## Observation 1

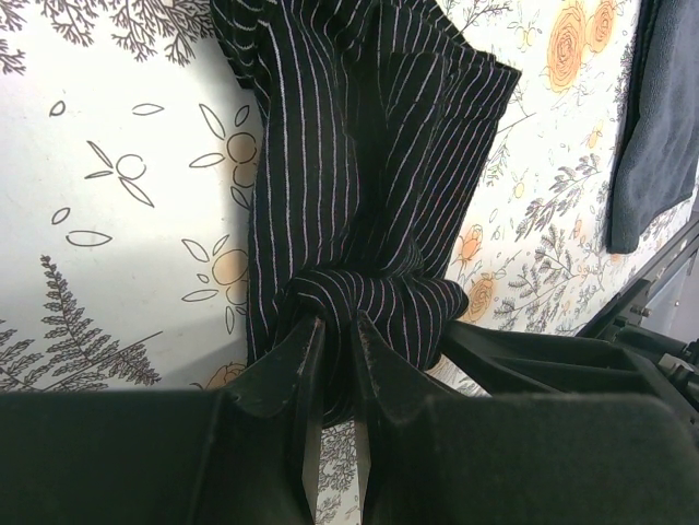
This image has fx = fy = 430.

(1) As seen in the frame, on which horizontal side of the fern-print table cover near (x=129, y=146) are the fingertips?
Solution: Right
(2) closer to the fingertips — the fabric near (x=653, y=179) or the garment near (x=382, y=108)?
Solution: The garment
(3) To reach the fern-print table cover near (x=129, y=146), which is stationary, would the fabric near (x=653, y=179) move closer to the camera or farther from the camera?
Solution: Closer
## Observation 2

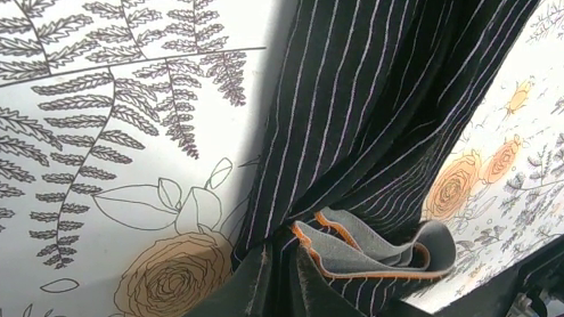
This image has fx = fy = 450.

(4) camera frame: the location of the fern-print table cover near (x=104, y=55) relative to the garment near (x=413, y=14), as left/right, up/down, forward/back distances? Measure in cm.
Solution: Left 7.5 centimetres, down 2.1 centimetres and back 2.9 centimetres
